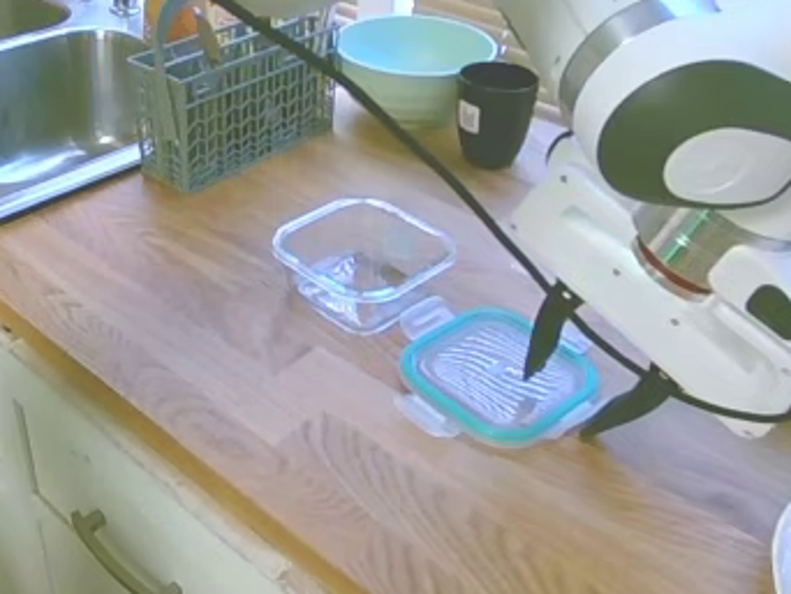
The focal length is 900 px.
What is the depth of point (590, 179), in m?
0.549
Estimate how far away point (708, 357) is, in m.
0.523
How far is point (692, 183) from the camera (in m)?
0.407
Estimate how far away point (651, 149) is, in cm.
39.5
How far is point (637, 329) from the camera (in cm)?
55.3
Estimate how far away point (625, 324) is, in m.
0.559
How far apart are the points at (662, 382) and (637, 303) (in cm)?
5.5
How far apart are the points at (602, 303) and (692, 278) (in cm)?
8.3
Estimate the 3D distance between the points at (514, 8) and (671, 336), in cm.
22.1
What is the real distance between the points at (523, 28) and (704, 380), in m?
0.237
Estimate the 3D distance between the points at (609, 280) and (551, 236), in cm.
4.6
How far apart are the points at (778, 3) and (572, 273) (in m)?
0.228
